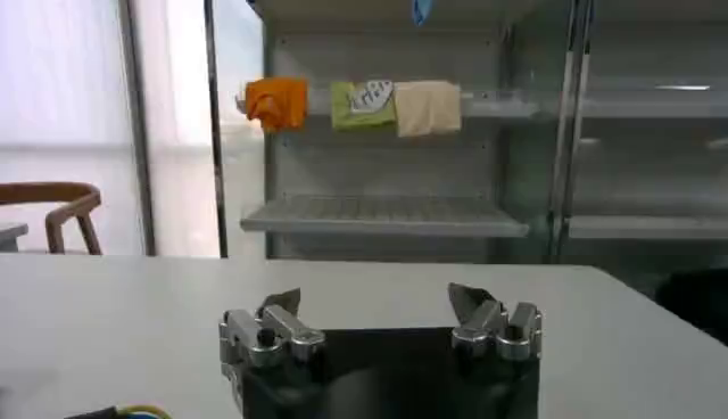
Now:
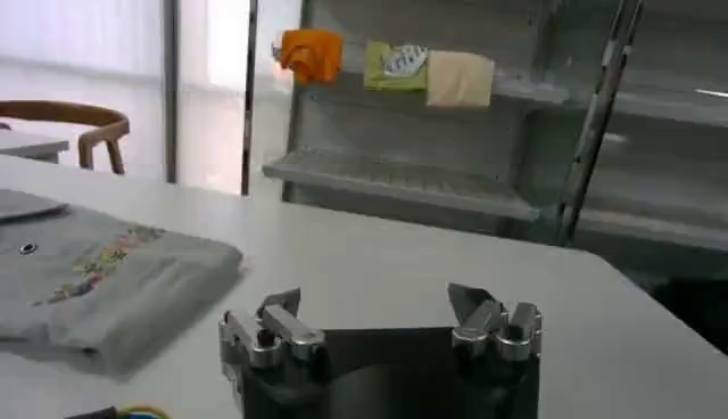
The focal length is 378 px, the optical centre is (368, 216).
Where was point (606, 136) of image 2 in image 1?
[581, 141]
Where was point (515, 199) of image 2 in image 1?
[502, 218]
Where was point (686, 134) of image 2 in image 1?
[657, 130]
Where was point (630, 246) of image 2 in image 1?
[626, 248]
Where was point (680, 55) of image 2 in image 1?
[636, 56]
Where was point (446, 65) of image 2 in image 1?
[412, 95]
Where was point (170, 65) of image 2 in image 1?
[138, 131]
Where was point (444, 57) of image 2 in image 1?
[409, 87]
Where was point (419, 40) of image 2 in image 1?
[383, 75]
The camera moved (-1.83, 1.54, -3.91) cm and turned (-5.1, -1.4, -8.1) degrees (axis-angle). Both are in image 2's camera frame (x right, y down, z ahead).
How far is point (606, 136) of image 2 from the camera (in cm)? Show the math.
Same point in image 1: (581, 141)
Lens distortion: small
Corrected for the turn = (581, 141) rotated by (5.1, 1.4, 8.1) degrees = (609, 137)
Shift in x = 609 − 606 = 3 px, too small to triangulate
Depth by eye ≈ 135.9 cm
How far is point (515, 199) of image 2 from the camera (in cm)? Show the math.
Same point in image 1: (502, 218)
Lens distortion: small
Corrected for the turn = (502, 218) rotated by (5.1, 1.4, 8.1) degrees = (513, 204)
Shift in y = 204 − 199 = 5 px, too small to triangulate
Depth by eye ≈ 125.4 cm
